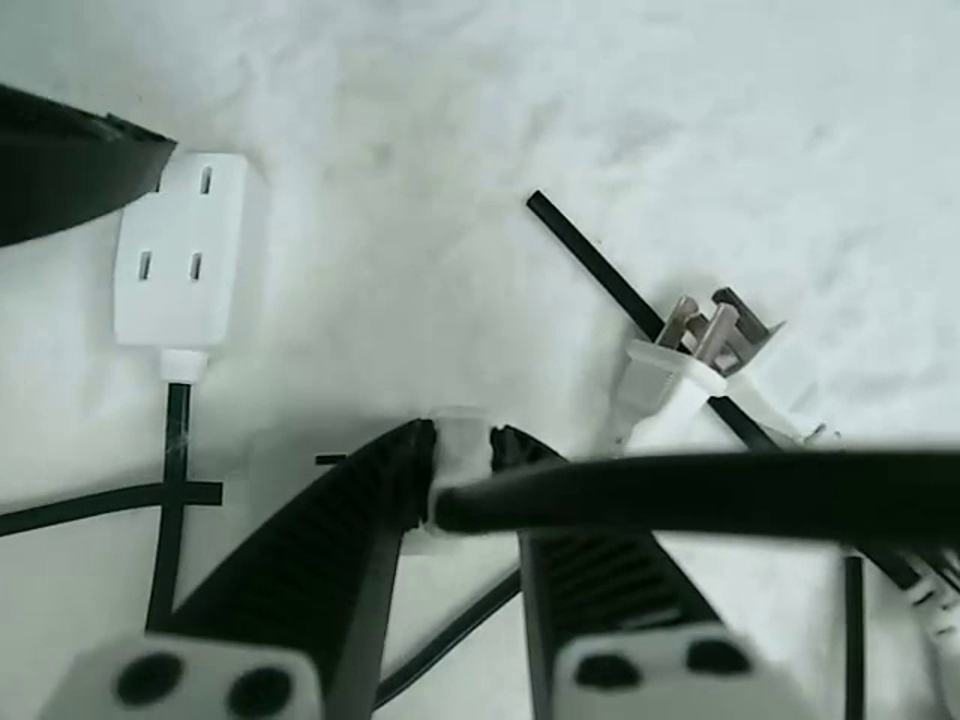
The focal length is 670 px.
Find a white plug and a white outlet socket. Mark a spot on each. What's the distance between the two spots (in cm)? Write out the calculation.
White plug: pixel (458, 446), depth ≈ 13.0 cm
White outlet socket: pixel (179, 249), depth ≈ 16.1 cm
Difference in the image plane ≈ 8.0 cm
Depth difference = 16.1 - 13.0 = 3.1 cm
Distance = √(difference in the image plane² + depth difference²) = √(8.0² + 3.1²) = 8.6 cm
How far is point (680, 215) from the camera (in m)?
0.18
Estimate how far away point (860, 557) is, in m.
0.16
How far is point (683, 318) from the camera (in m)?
0.16
